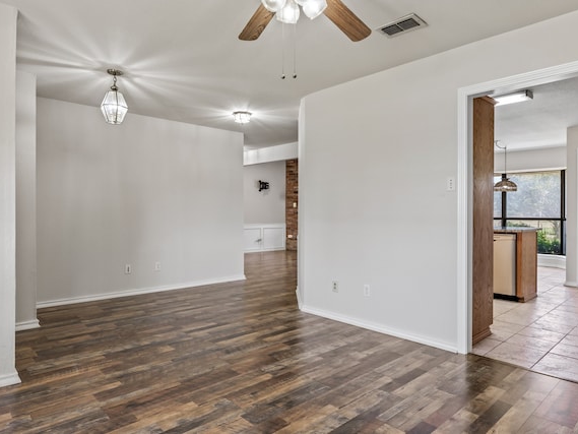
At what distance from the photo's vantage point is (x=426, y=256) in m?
3.41

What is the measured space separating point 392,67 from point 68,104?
12.8ft

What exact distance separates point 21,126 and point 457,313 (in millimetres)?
4464

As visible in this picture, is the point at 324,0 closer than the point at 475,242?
Yes

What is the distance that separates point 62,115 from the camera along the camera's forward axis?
4.87 metres

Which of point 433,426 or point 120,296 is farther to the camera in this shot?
point 120,296

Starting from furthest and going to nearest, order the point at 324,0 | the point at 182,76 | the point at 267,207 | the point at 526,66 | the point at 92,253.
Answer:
the point at 267,207
the point at 92,253
the point at 182,76
the point at 526,66
the point at 324,0

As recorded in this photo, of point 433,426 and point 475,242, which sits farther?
point 475,242

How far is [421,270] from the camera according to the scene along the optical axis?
3.46 m

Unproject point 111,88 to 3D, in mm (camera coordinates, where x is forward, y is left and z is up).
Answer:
(3869, 1741, 1255)

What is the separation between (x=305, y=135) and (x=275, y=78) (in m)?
0.84

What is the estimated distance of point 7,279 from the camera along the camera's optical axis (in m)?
2.70

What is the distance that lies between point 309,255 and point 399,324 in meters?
1.35

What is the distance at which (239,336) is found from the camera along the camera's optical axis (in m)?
3.63

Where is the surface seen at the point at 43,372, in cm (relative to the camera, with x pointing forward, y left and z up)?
(286, 177, -112)

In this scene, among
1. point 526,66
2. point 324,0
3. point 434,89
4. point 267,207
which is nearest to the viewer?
point 324,0

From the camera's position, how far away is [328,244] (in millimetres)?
4322

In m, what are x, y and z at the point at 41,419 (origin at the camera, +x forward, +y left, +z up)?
(2.22, 1.38, -1.13)

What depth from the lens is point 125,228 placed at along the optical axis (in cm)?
537

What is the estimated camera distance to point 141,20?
112 inches

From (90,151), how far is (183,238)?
1727 millimetres

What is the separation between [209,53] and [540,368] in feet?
12.0

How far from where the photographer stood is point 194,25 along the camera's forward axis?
9.45 feet
